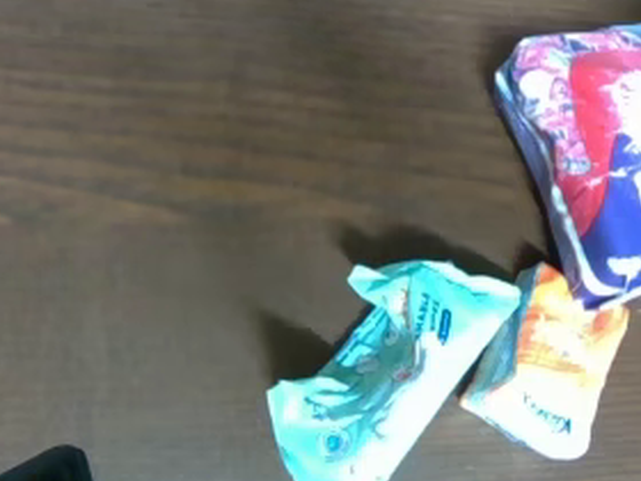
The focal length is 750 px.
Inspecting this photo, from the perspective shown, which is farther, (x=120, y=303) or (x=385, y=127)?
(x=385, y=127)

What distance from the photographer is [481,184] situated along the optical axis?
14.31 inches

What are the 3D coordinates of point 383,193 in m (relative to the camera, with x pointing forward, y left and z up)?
(0.360, -0.032, 0.023)

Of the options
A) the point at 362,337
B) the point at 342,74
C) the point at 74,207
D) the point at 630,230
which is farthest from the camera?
the point at 342,74

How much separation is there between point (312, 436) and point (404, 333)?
2.12 inches

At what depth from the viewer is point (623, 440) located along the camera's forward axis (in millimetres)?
335

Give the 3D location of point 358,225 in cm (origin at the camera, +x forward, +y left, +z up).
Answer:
(35.5, -1.9, 0.7)

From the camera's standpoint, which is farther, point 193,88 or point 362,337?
point 193,88

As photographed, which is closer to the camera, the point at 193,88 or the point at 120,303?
the point at 120,303

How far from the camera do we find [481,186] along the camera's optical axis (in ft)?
1.191

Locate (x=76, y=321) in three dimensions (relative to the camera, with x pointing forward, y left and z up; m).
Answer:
(0.338, 0.101, -0.034)

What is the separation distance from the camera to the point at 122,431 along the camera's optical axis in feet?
1.076

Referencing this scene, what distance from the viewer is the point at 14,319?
338 millimetres

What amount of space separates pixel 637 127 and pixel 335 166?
0.142 meters

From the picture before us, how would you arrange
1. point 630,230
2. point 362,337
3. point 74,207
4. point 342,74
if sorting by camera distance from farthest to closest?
point 342,74, point 74,207, point 362,337, point 630,230

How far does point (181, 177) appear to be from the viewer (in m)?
0.357

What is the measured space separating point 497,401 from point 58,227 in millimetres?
206

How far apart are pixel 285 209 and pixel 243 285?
0.040 metres

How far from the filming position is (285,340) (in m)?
0.340

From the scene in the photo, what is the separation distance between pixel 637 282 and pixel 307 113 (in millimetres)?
175

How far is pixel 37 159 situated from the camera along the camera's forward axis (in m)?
0.356

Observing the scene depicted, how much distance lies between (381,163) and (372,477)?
0.148 metres

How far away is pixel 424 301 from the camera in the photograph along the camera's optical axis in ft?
1.000
